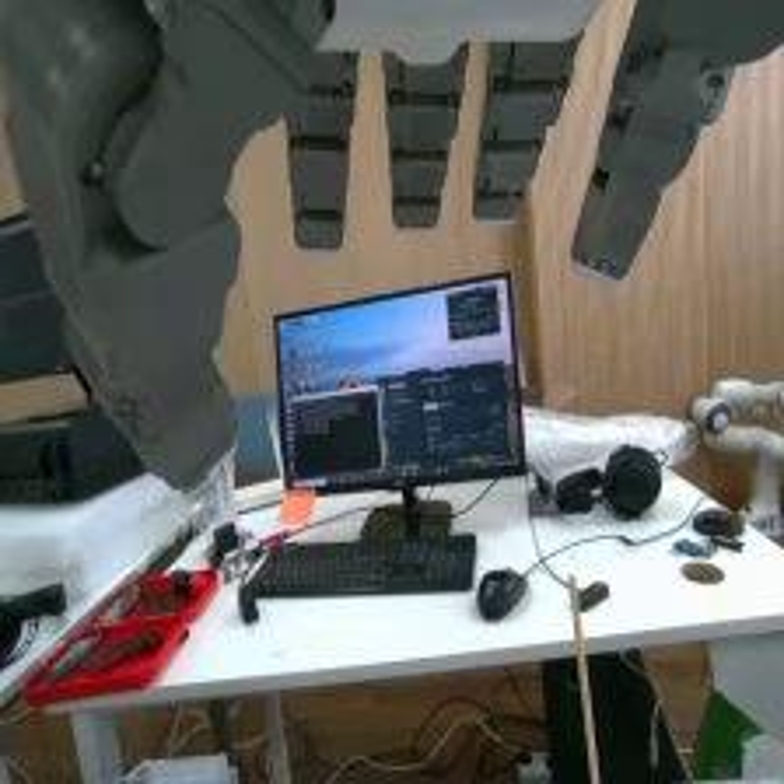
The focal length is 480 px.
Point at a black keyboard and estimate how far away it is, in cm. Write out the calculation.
Pixel: (421, 565)
Edges: (256, 574), (472, 563)
Size in the image = √((472 - 256)² + (574 - 563)²) = 216 px
Physical size ≈ 43.2 cm
Depth = focal length · physical size / size in the image = 480 · 43.2 / 216 = 96.0 cm
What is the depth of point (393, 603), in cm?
82.0
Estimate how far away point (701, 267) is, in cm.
243.5
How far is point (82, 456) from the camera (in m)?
1.080
